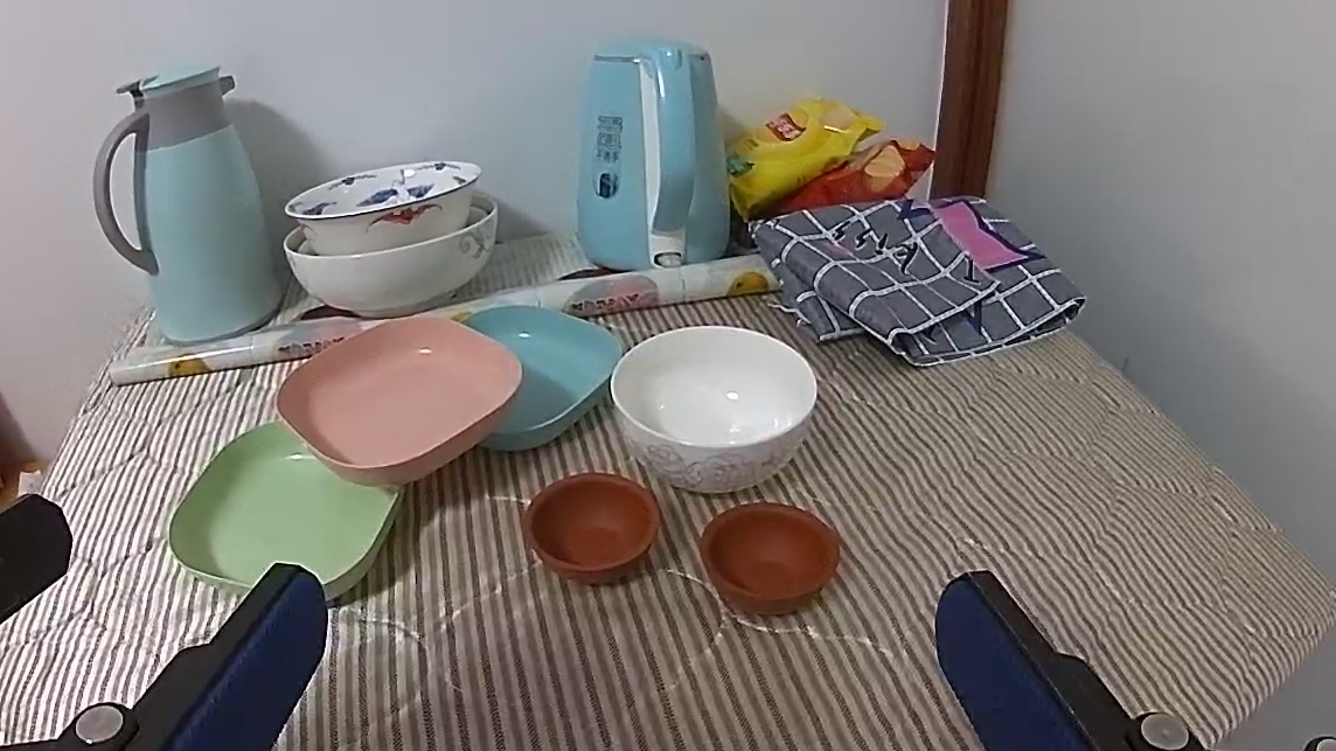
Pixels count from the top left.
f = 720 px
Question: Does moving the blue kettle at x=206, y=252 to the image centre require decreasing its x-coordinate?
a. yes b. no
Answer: b

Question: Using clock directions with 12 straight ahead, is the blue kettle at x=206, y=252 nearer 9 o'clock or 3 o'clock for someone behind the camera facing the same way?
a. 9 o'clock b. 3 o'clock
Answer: a

